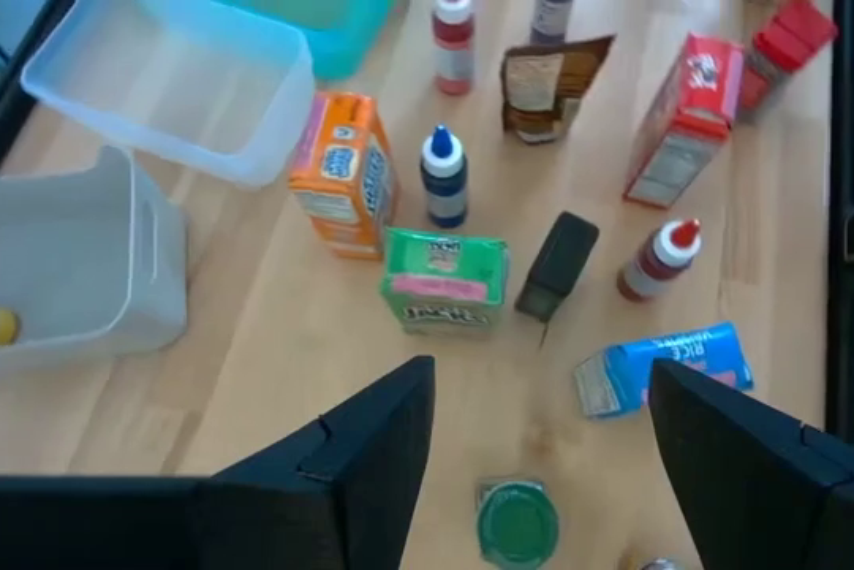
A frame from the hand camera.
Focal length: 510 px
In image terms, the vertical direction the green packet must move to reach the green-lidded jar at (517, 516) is down.
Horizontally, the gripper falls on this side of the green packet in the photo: right
